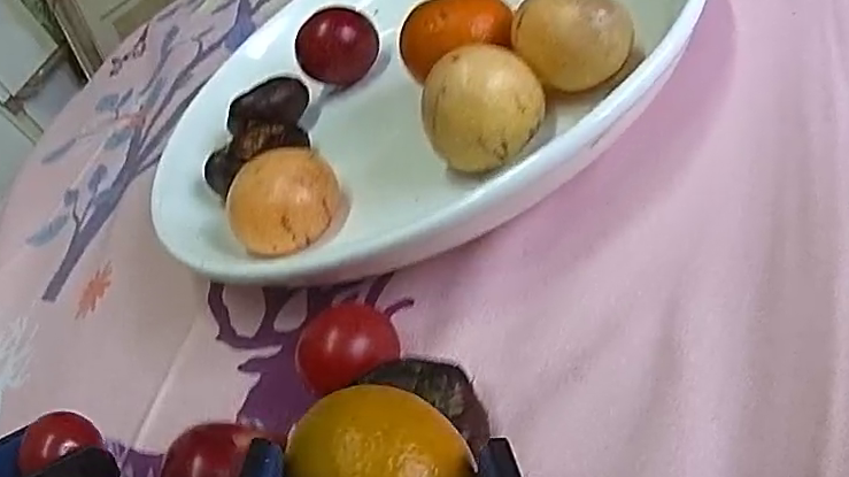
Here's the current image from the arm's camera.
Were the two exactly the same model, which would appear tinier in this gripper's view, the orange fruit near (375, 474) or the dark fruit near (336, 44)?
The dark fruit
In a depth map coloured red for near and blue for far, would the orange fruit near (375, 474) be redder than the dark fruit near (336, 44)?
Yes
